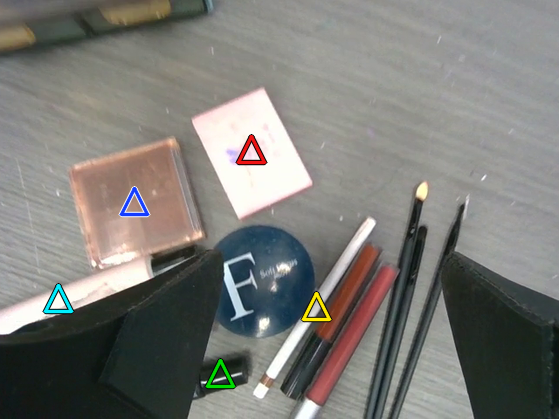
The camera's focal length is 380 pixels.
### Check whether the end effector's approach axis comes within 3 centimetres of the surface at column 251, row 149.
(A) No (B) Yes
A

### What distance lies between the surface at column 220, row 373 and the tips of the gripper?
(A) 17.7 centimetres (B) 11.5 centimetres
B

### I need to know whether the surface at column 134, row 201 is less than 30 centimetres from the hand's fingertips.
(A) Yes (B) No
A

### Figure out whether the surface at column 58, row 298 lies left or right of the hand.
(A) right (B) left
B

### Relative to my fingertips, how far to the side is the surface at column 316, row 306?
Left by 0.9 centimetres.

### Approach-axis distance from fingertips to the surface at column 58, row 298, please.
1.5 centimetres.

